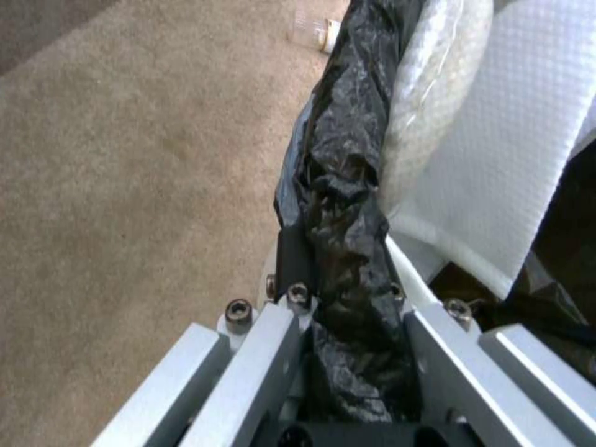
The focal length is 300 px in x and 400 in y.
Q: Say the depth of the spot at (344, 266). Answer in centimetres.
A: 9.2 cm
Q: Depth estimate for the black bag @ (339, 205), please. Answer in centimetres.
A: 9.9 cm
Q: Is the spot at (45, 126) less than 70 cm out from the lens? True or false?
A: true
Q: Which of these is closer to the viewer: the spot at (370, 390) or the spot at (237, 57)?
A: the spot at (370, 390)
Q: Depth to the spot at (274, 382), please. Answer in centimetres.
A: 7.5 cm
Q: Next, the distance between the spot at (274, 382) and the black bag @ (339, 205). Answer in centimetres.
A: 4.6 cm
